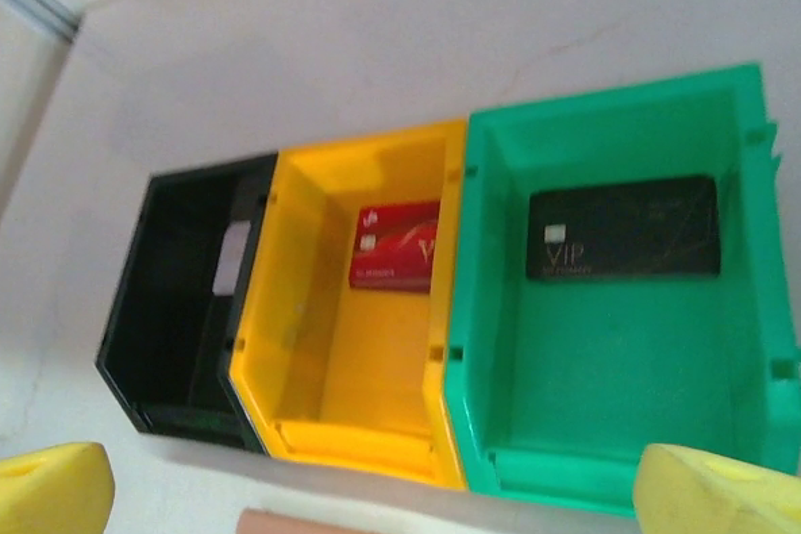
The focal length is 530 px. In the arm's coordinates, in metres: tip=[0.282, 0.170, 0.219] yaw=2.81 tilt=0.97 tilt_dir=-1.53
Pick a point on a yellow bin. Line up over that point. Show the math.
Yellow bin: pixel (343, 404)
Going straight down, the gripper lands at: (554, 496)
Gap right in the picture ~ -0.126 m
Gap up in the picture ~ 0.055 m
Picture right, in the arm's axes = (cos(yaw), sin(yaw)) = (cos(2.81), sin(2.81)) = (-0.946, 0.326)
Picture up, in the arm's axes = (-sin(yaw), cos(yaw)) = (-0.326, -0.946)
Move = gap right * picture right + gap up * picture up = -0.126 * (-0.946, 0.326) + 0.055 * (-0.326, -0.946) = (0.101, -0.093) m
Target = tip + move = (0.282, 0.170) + (0.101, -0.093) = (0.383, 0.077) m
Distance to move = sqrt(0.101**2 + (-0.093)**2) = 0.137 m
Lined up already (within 0.02 m)? 0.137 >= 0.02, so no
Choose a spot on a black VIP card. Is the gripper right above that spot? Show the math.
Black VIP card: pixel (624, 227)
Going straight down, the gripper lands at: (554, 496)
Gap right in the picture ~ 0.049 m
Gap up in the picture ~ 0.131 m
Picture right, in the arm's axes = (cos(yaw), sin(yaw)) = (cos(2.81), sin(2.81)) = (-0.946, 0.326)
Picture up, in the arm's axes = (-sin(yaw), cos(yaw)) = (-0.326, -0.946)
Move = gap right * picture right + gap up * picture up = 0.049 * (-0.946, 0.326) + 0.131 * (-0.326, -0.946) = (-0.089, -0.108) m
Target = tip + move = (0.282, 0.170) + (-0.089, -0.108) = (0.193, 0.062) m
Distance to move = sqrt((-0.089)**2 + (-0.108)**2) = 0.140 m
Lined up (within 0.02 m)? 0.140 >= 0.02, so no
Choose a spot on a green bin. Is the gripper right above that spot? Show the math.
Green bin: pixel (585, 404)
Going straight down, the gripper lands at: (554, 496)
Gap right in the picture ~ 0.015 m
Gap up in the picture ~ 0.043 m
Picture right, in the arm's axes = (cos(yaw), sin(yaw)) = (cos(2.81), sin(2.81)) = (-0.946, 0.326)
Picture up, in the arm's axes = (-sin(yaw), cos(yaw)) = (-0.326, -0.946)
Move = gap right * picture right + gap up * picture up = 0.015 * (-0.946, 0.326) + 0.043 * (-0.326, -0.946) = (-0.028, -0.036) m
Target = tip + move = (0.282, 0.170) + (-0.028, -0.036) = (0.254, 0.134) m
Distance to move = sqrt((-0.028)**2 + (-0.036)**2) = 0.046 m
Lined up (within 0.02 m)? 0.046 >= 0.02, so no
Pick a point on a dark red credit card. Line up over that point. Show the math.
Dark red credit card: pixel (396, 244)
Going straight down, the gripper lands at: (554, 496)
Gap right in the picture ~ -0.081 m
Gap up in the picture ~ 0.151 m
Picture right, in the arm's axes = (cos(yaw), sin(yaw)) = (cos(2.81), sin(2.81)) = (-0.946, 0.326)
Picture up, in the arm's axes = (-sin(yaw), cos(yaw)) = (-0.326, -0.946)
Move = gap right * picture right + gap up * picture up = -0.081 * (-0.946, 0.326) + 0.151 * (-0.326, -0.946) = (0.027, -0.169) m
Target = tip + move = (0.282, 0.170) + (0.027, -0.169) = (0.309, 0.001) m
Distance to move = sqrt(0.027**2 + (-0.169)**2) = 0.171 m
Lined up already (within 0.02 m)? 0.171 >= 0.02, so no
